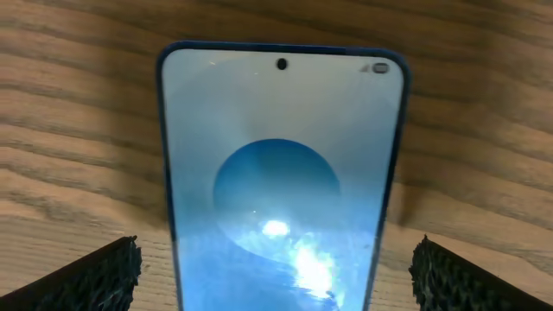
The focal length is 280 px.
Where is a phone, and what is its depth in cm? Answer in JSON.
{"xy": [282, 113], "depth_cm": 8.5}
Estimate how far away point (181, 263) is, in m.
0.105
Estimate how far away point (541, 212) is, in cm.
10.6
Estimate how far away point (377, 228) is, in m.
0.099
